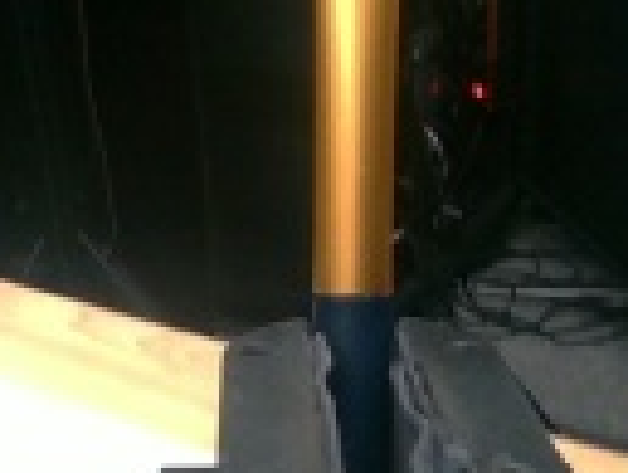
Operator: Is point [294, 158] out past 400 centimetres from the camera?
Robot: nope
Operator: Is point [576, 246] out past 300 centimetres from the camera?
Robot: nope
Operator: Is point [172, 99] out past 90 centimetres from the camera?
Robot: yep
